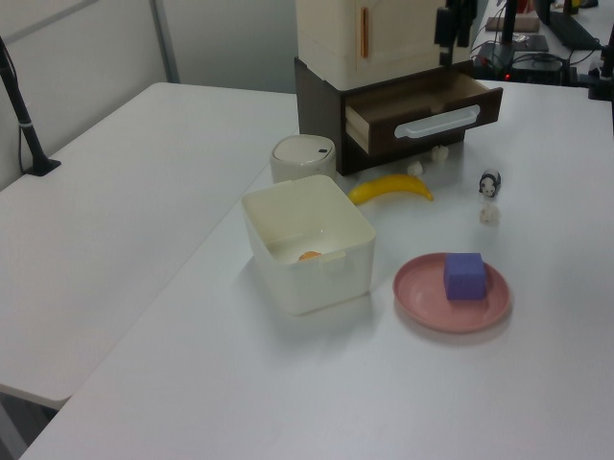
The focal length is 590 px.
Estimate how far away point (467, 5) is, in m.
1.007
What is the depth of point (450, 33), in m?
0.973
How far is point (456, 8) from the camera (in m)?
0.974
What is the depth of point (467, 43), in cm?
108.2
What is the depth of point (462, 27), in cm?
107.0
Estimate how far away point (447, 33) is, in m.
0.971
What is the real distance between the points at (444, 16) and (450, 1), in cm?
3.4
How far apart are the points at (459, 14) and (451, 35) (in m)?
0.037
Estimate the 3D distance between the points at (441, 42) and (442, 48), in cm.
2.4
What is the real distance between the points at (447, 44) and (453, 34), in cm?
2.7
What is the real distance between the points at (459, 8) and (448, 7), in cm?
2.1
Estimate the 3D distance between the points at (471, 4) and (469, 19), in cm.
3.8
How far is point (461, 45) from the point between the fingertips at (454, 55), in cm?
4.3
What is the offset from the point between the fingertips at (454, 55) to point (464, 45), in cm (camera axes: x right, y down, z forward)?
2.6, -2.5, 2.4
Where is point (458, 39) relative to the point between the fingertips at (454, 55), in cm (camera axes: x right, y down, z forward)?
1.3, -3.6, 2.4
